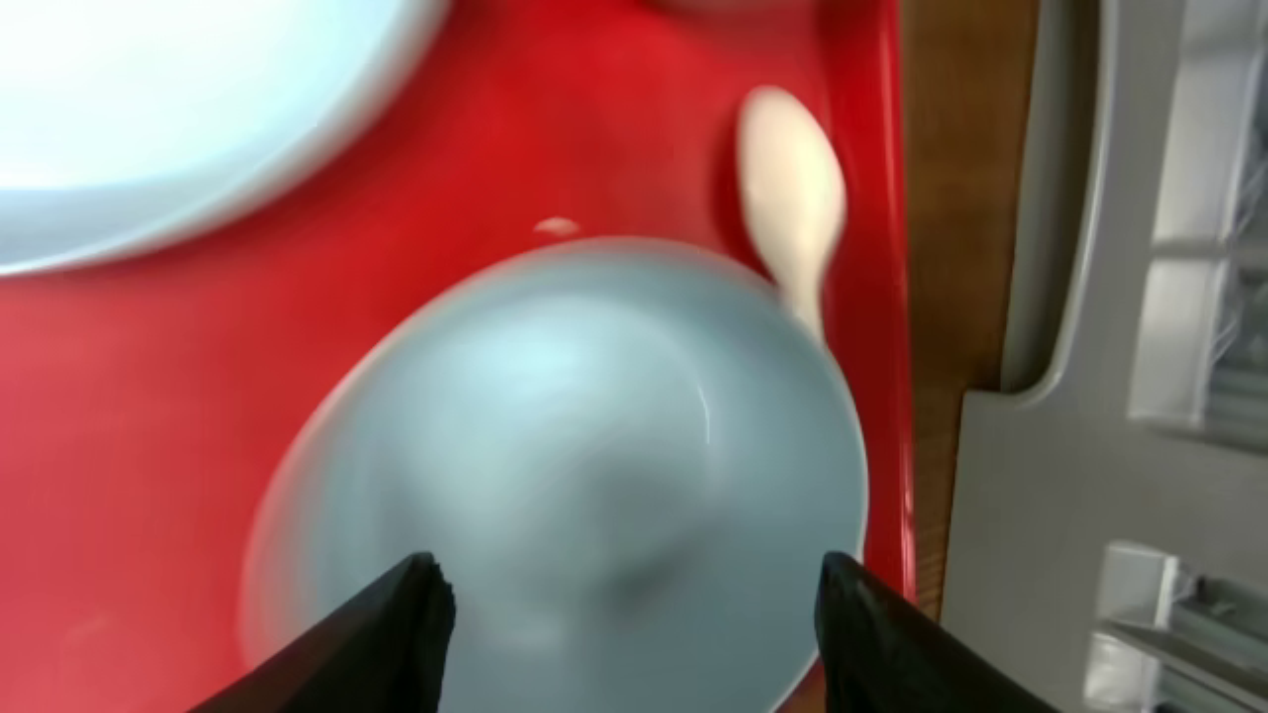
> If the two vertical halves of the frame changed places, would the part of the red tray near <179, 349> be found to the left of the centre line?
No
> Would cropping away the left half of the photo leave the part of the red tray near <179, 349> in it?
No
